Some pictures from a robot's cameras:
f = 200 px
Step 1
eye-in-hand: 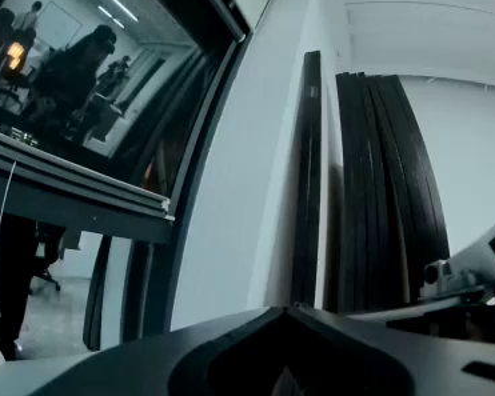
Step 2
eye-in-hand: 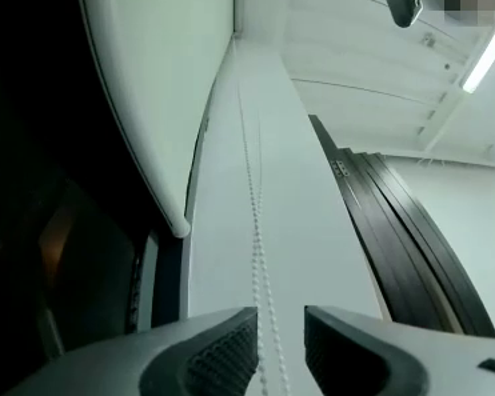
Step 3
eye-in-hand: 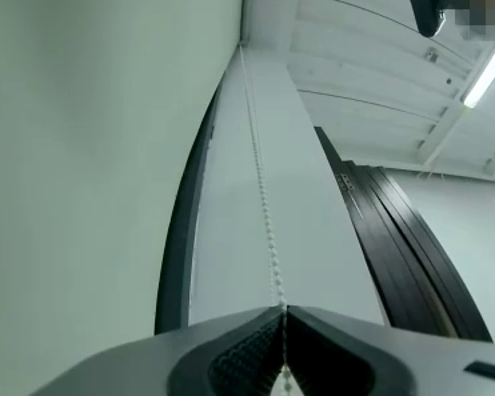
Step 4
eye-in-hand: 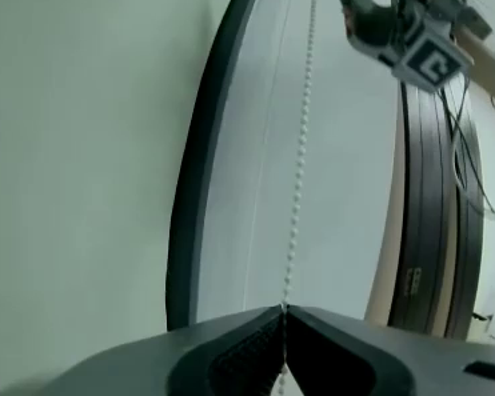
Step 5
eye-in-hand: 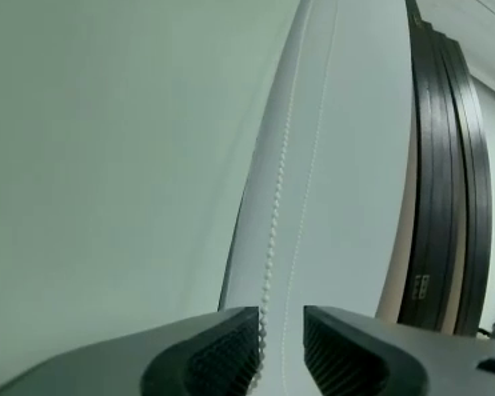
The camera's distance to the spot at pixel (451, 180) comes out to 14.9 inches.
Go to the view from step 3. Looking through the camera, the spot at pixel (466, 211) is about 73.6 inches away.
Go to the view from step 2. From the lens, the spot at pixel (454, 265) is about 15.4 inches away.
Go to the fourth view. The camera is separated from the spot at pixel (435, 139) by 15.3 inches.
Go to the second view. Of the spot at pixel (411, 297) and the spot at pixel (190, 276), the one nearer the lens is the spot at pixel (190, 276).
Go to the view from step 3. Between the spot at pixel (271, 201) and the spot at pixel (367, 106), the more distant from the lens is the spot at pixel (367, 106).
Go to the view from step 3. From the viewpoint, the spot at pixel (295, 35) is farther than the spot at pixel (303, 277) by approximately 36.4 inches.
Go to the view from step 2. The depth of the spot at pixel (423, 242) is 17.5 inches.
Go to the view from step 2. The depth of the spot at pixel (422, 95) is 60.3 inches.
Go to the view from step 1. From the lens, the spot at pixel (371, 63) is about 55.2 inches away.
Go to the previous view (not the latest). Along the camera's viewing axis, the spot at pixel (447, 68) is 4.3 inches out.
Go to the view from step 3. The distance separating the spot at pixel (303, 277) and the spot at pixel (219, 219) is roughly 5.6 inches.
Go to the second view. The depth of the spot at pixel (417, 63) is 50.0 inches.
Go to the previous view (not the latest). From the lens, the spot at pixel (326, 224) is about 9.4 inches away.
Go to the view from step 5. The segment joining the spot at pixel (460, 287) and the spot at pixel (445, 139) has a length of 17.7 inches.
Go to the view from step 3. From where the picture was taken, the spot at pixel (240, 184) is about 13.2 inches away.
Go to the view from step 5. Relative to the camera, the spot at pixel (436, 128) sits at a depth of 15.1 inches.
